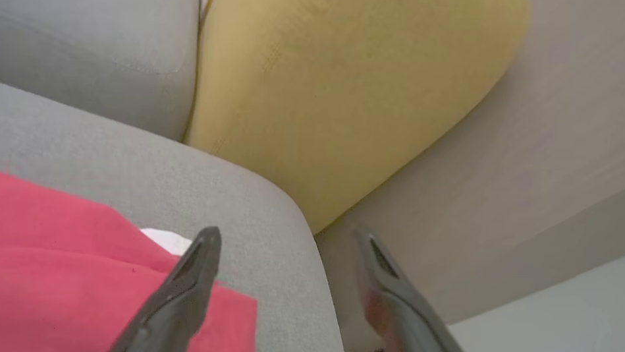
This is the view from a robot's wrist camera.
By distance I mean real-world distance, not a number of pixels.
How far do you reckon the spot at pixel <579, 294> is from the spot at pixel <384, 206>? 11.2 inches.
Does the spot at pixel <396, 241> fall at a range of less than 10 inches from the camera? No.
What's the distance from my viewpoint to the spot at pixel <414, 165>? 21.0 inches.
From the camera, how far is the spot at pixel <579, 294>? 17.5 inches.
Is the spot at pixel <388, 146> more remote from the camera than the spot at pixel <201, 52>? No.
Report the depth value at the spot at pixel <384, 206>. 21.8 inches.
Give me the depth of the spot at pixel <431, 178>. 20.0 inches.
